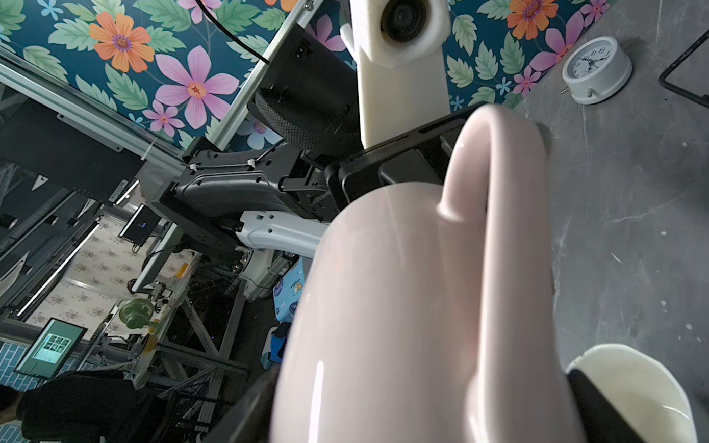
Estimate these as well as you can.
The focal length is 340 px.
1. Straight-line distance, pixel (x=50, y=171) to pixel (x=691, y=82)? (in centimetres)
Approximately 110.9cm
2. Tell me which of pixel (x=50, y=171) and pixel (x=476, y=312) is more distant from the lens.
Pixel (x=50, y=171)
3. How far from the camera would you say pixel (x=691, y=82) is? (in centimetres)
Approximately 33.7cm
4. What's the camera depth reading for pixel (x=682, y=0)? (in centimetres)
Approximately 38.6cm
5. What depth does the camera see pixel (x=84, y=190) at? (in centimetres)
Approximately 83.7cm
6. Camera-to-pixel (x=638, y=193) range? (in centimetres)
Approximately 34.5cm
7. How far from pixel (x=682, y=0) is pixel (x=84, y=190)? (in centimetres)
Approximately 113.0cm
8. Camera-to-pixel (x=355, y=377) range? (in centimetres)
Approximately 6.5cm
